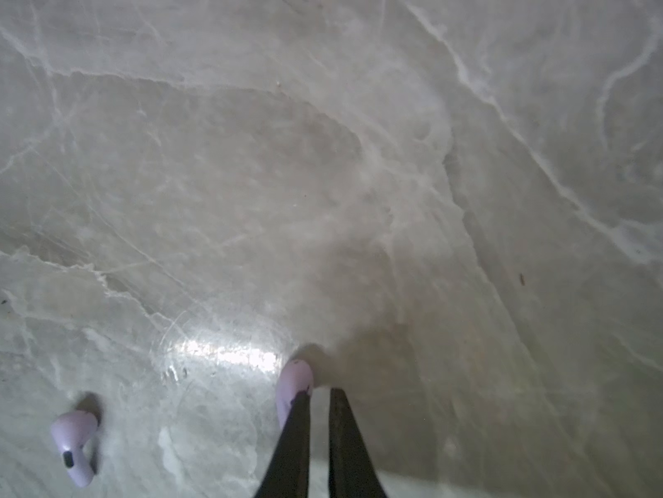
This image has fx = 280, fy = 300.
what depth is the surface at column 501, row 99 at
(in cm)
10.3cm.
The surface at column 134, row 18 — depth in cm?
11.0cm.
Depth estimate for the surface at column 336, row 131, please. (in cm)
10.7cm.
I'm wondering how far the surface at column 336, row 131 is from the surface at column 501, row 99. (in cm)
5.9cm.
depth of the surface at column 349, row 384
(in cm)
11.0cm.
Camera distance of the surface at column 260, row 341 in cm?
11.2cm.
